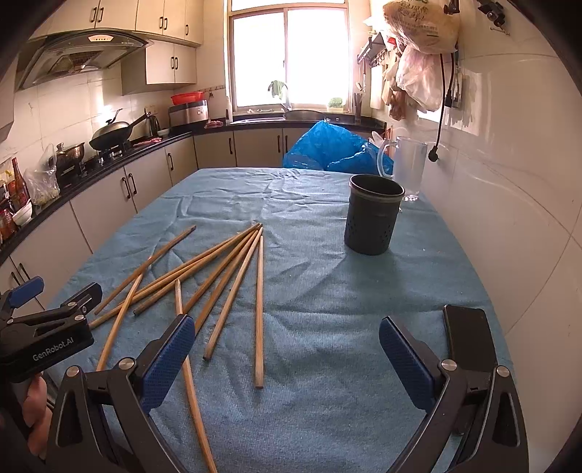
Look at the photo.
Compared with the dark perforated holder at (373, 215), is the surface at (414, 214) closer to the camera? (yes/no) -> No
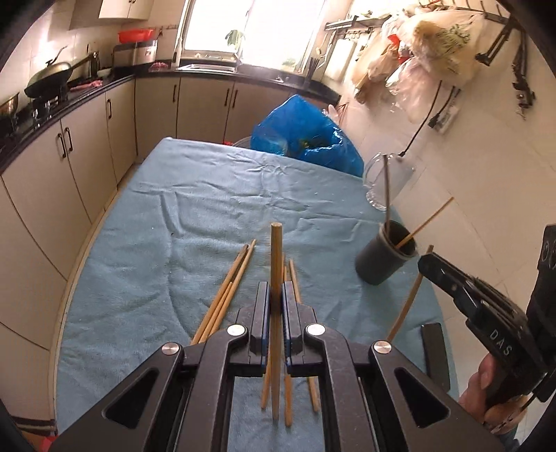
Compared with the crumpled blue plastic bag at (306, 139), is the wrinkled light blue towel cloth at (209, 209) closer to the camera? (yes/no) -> Yes
